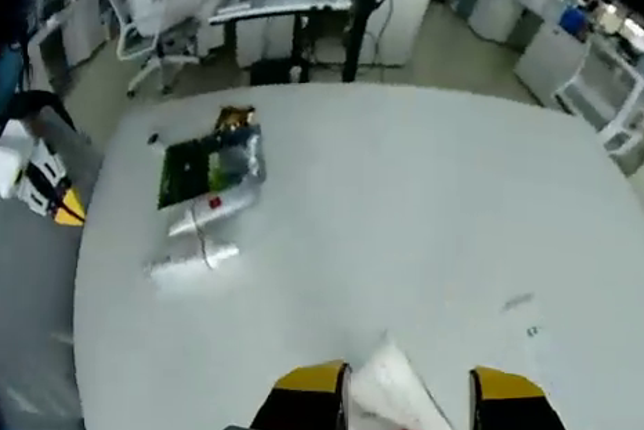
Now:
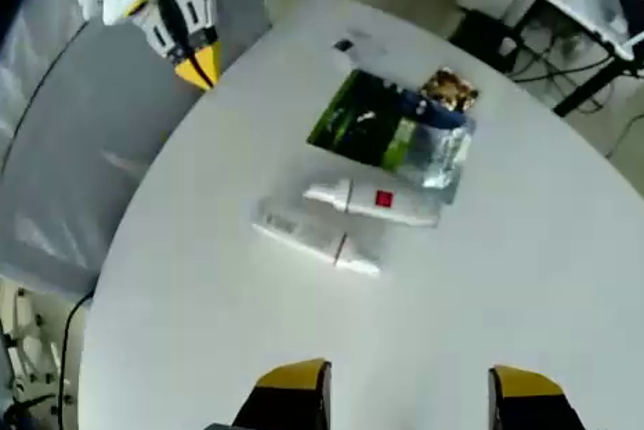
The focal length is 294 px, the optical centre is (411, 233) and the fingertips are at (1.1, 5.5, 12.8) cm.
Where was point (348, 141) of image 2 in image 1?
[182, 190]
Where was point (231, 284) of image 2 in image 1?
[157, 331]
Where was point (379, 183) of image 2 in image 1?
[209, 197]
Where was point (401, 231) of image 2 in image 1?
[243, 215]
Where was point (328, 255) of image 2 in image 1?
[199, 259]
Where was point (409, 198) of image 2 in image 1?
[231, 191]
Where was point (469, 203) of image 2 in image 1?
[282, 172]
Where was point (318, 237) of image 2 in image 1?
[187, 251]
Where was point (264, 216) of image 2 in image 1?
[149, 264]
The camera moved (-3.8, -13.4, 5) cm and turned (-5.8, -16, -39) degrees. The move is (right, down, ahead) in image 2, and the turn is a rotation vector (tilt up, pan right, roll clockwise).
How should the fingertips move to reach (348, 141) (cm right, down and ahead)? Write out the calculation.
Same point in image 1: (182, 190)
Lens distortion: too large to triangulate
Depth ≈ 27.8 cm
Right of the camera ≈ -6.3 cm
Down from the camera ≈ -9.1 cm
From the fingertips = (right, down, depth) - fingertips = (-6.3, -9.1, 27.8) - (1.1, 5.5, 12.8) = (-7.4, -14.6, 15.0) cm
Would the fingertips close on that exact spot? no
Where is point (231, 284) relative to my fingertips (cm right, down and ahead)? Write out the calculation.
Same point in image 1: (157, 331)
Lens distortion: too large to triangulate
Depth ≈ 22.6 cm
Right of the camera ≈ -16.3 cm
Down from the camera ≈ 4.6 cm
From the fingertips = (right, down, depth) - fingertips = (-16.3, 4.6, 22.6) - (1.1, 5.5, 12.8) = (-17.4, -0.9, 9.8) cm
Would the fingertips close on that exact spot? no
